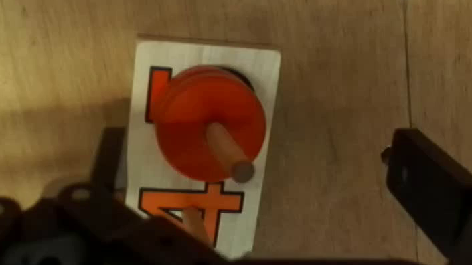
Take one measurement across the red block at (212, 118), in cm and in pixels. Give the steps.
Physical size ≈ 4.0 cm
Opposite edges: (162, 152), (253, 92)
Size in the image = √((253 − 162)² + (152 − 92)²) = 109 px
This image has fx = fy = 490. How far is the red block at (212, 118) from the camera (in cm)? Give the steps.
Distance = focal length × physical size / size in the image = 490 × 4.0 / 109 = 18.0 cm
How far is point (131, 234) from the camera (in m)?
0.092
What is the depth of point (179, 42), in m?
0.185
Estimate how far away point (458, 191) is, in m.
0.124
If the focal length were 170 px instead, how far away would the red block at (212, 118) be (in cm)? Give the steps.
Distance = focal length × physical size / size in the image = 170 × 4.0 / 109 = 6.2 cm
